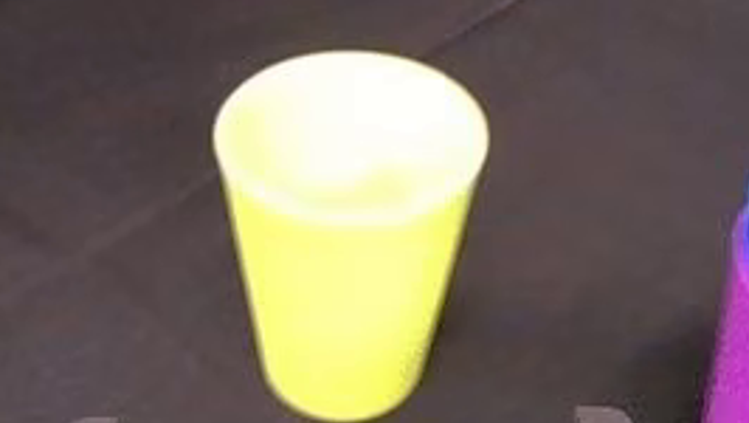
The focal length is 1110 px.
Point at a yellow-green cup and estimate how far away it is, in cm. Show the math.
Location: (350, 150)
Edges: (332, 52), (406, 397)
Size in pixels = sqrt((406 - 332)^2 + (397 - 52)^2) = 353 px
True size ≈ 9.4 cm
Distance = focal length * true size / size in pixels = 1110 * 9.4 / 353 = 29.6 cm
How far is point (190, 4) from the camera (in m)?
0.469
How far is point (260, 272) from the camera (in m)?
0.269
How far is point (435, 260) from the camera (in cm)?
26.0
